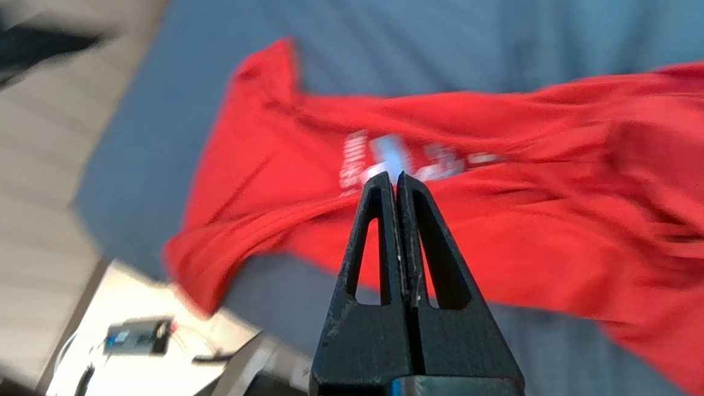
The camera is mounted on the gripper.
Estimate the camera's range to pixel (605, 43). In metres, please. about 0.367 metres
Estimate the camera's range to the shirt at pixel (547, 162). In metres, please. about 0.305 metres
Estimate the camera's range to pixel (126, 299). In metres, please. about 1.301 metres
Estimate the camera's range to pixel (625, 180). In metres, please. about 0.291 metres
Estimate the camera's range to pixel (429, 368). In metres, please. about 0.069 metres
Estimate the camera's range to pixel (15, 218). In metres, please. about 1.116 metres
